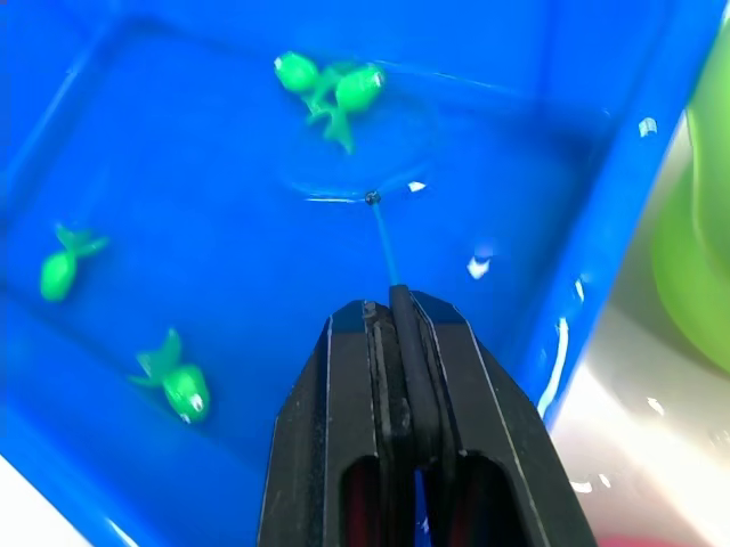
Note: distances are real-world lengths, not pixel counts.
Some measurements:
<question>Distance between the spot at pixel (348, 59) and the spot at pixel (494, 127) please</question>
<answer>6.9 centimetres</answer>
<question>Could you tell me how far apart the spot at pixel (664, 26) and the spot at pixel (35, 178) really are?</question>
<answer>27.6 centimetres</answer>
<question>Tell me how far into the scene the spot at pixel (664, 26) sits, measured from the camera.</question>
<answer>10.2 centimetres</answer>
